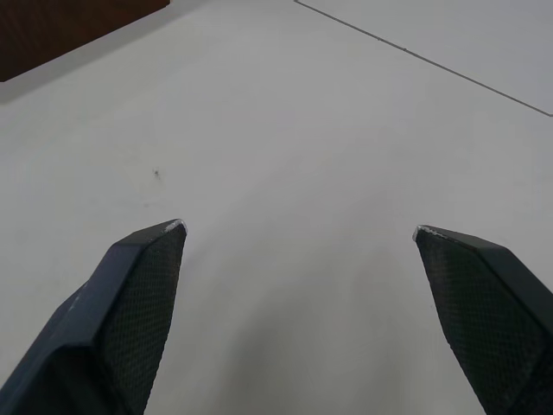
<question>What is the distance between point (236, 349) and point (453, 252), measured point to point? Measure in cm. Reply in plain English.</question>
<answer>The estimated distance from point (453, 252) to point (236, 349) is 7.2 centimeters.</answer>
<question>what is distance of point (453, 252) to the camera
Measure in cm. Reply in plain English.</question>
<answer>The estimated depth of point (453, 252) from the camera is 8.2 centimeters.</answer>
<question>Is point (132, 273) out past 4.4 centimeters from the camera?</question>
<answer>Yes</answer>
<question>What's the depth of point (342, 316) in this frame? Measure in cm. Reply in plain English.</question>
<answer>Measured from the camera, point (342, 316) is 11.9 centimeters away.</answer>
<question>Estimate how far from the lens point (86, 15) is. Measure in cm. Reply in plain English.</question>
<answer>Relative to the camera, point (86, 15) sits at a depth of 22.2 centimeters.</answer>
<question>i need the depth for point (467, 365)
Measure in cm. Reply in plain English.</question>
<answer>Measured from the camera, point (467, 365) is 7.5 centimeters away.</answer>
